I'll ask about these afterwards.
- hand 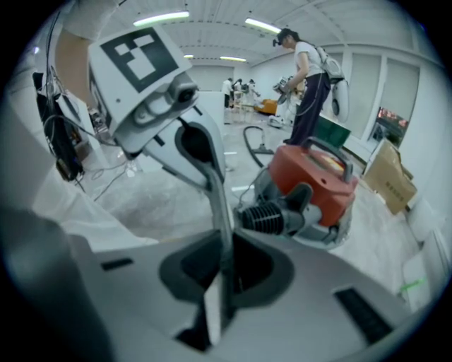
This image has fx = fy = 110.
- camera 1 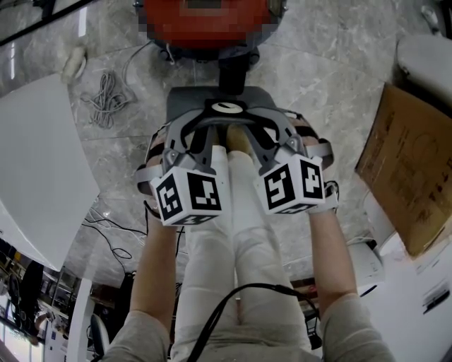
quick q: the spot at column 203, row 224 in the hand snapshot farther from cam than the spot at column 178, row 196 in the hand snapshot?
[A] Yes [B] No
[B] No

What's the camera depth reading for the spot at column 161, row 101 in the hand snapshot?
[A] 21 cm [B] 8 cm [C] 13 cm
[B] 8 cm

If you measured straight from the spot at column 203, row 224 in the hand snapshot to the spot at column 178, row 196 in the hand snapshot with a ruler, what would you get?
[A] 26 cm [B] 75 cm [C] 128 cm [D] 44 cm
[A] 26 cm

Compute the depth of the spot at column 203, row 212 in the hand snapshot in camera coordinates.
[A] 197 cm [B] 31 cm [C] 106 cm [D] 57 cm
[D] 57 cm

